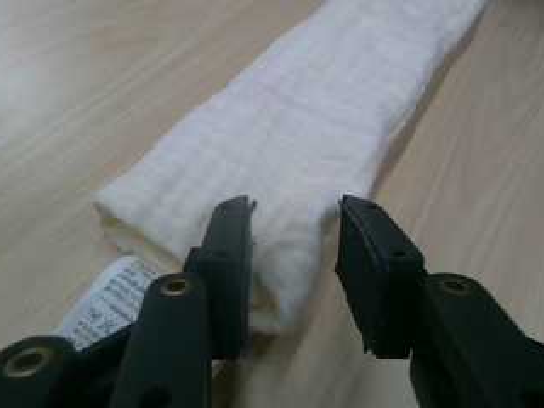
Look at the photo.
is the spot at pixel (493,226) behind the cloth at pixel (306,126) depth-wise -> yep
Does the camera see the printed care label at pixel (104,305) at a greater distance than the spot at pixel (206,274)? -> yep
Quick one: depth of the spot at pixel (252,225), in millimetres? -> The range from the camera to the spot at pixel (252,225) is 98 mm.
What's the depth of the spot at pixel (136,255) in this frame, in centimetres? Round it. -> The distance between the lens and the spot at pixel (136,255) is 10 cm.
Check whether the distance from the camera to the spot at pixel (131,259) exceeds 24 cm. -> nope
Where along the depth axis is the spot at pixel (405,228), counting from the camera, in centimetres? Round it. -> The depth of the spot at pixel (405,228) is 14 cm.
